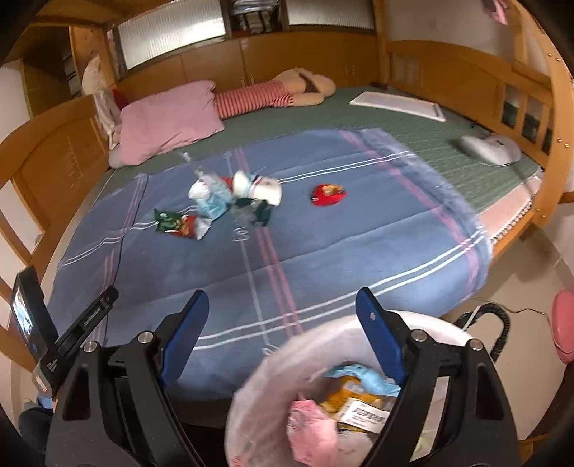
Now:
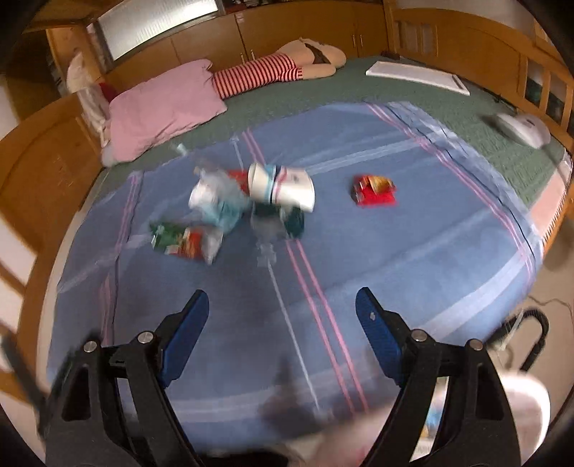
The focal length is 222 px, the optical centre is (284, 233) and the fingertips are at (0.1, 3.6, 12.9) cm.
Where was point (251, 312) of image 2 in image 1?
[223, 274]
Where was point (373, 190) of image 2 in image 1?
[328, 194]
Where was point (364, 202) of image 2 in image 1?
[319, 202]
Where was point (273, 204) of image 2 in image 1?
[249, 198]
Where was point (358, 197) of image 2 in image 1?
[314, 198]
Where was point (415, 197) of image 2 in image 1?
[362, 200]
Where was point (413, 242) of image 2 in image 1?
[354, 232]
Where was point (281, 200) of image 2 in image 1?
[255, 197]
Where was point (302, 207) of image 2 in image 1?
[270, 202]
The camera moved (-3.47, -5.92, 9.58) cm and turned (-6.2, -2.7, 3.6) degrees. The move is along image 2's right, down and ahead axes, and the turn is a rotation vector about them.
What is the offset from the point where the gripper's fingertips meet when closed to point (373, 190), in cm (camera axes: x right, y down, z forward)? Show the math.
Same point in image 1: (328, 194)
Lens distortion: too large to triangulate
Depth by eye ≈ 27.8 cm
Right of the camera ≈ 12.1 cm
Down from the camera ≈ -5.8 cm
Offset = (right, down, depth) - fingertips = (12.1, -5.8, 27.8) - (0.1, 3.6, 12.9) = (12.0, -9.4, 14.9) cm
Is that point where the fingertips would close? no
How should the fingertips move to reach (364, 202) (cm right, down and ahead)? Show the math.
Same point in image 1: (319, 202)
Lens distortion: too large to triangulate
Depth by eye ≈ 29.4 cm
Right of the camera ≈ 11.3 cm
Down from the camera ≈ -4.3 cm
Offset = (right, down, depth) - fingertips = (11.3, -4.3, 29.4) - (0.1, 3.6, 12.9) = (11.2, -7.9, 16.5) cm
Is that point where the fingertips would close? no
